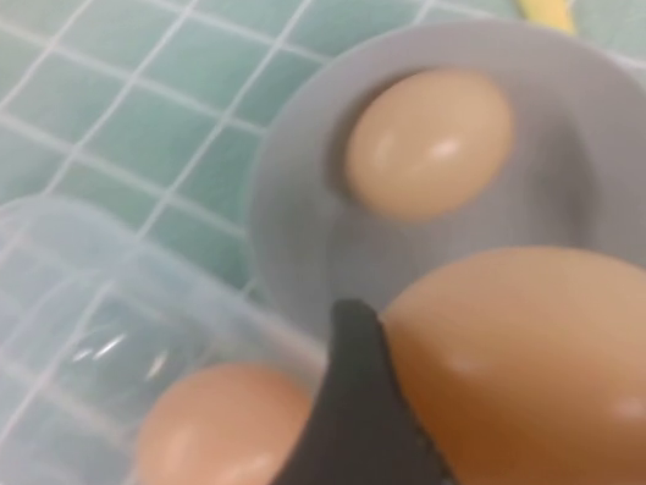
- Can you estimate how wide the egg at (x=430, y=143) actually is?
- Maybe 5.2 centimetres.
